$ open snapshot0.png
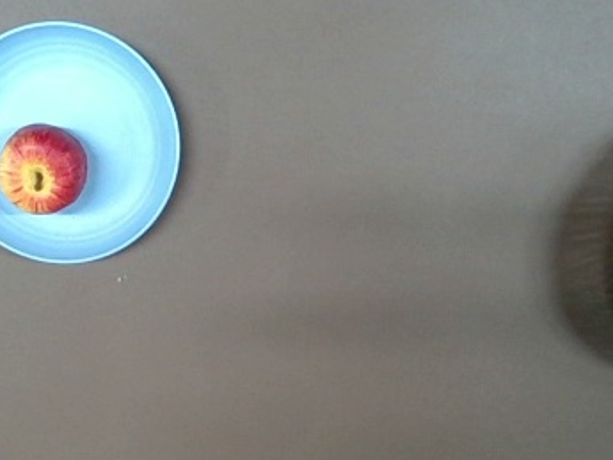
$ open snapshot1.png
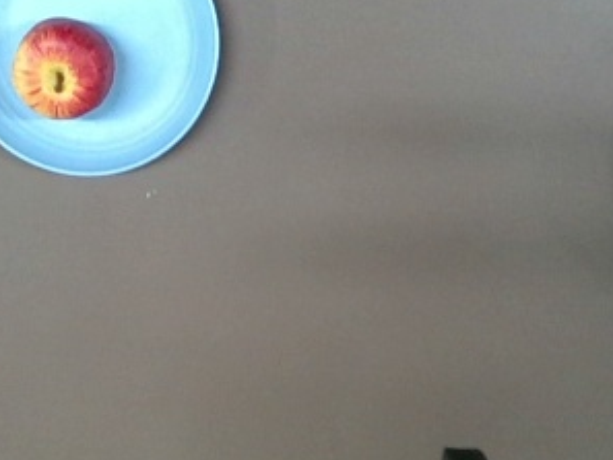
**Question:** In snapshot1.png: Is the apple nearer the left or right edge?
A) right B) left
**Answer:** B

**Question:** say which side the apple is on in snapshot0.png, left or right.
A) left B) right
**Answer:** A

